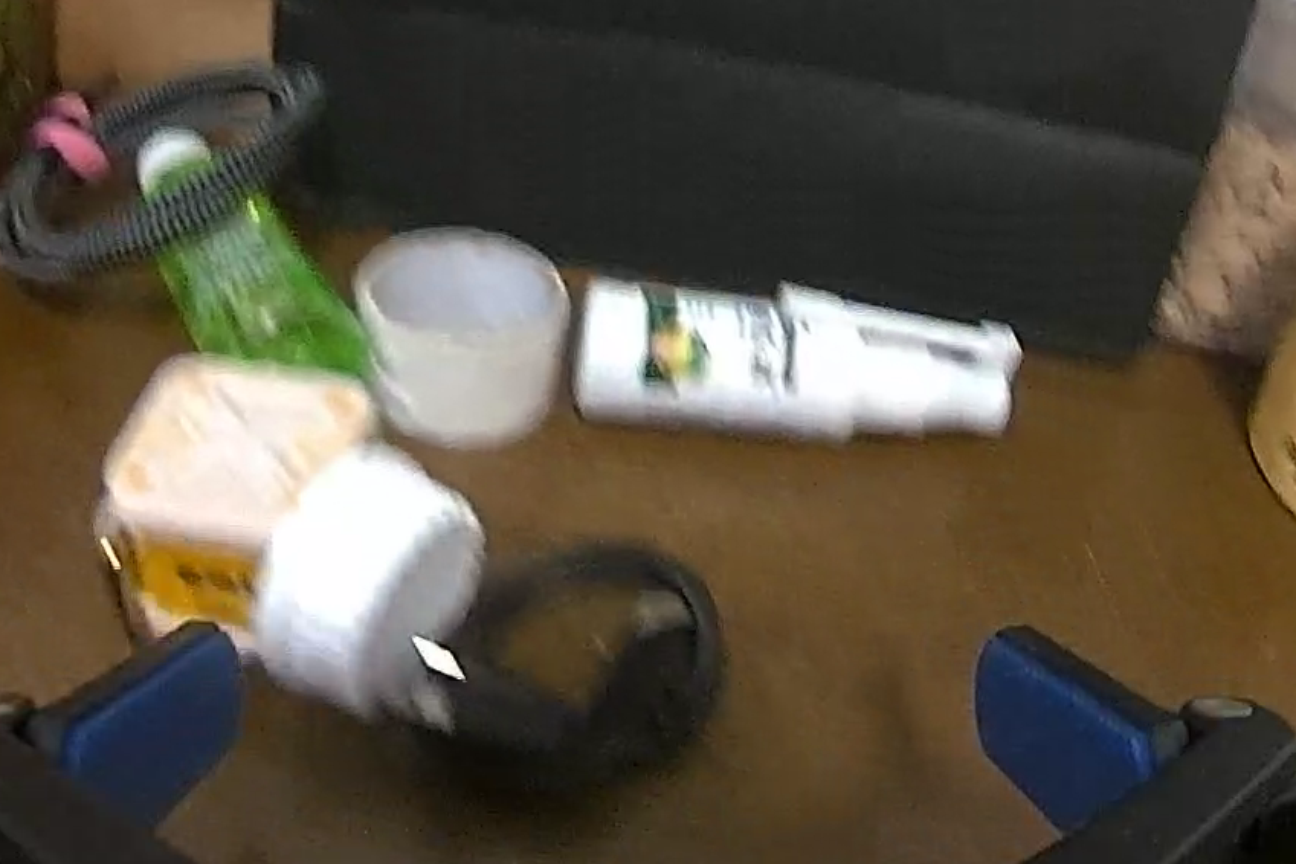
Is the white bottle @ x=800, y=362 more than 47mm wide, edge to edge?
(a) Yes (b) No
(b) No
